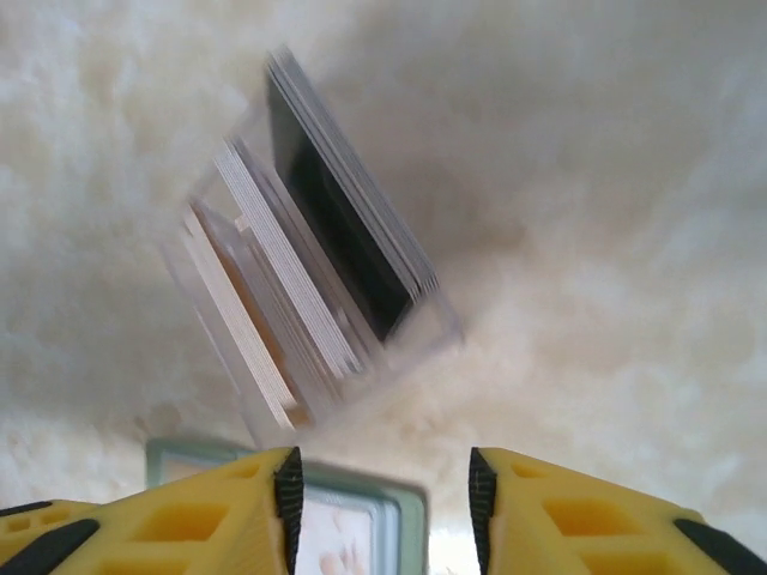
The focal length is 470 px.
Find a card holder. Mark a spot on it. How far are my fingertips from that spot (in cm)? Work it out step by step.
Where the fingertips would meet: pixel (386, 470), depth: about 9.3 cm
Card holder: pixel (309, 284), depth: about 14.3 cm
Forward = object depth - fingertip depth = 14.3 - 9.3 = 5.0 cm
Right of the fingertips: about -2.3 cm
Down from the fingertips: about -3.8 cm
Total distance = sqrt(forward^2 + right^2 + down^2) = sqrt(5.0^2 + (-2.3)^2 + (-3.8)^2) = 6.7 cm
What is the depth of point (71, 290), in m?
0.30
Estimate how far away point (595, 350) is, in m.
0.17
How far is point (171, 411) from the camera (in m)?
0.26
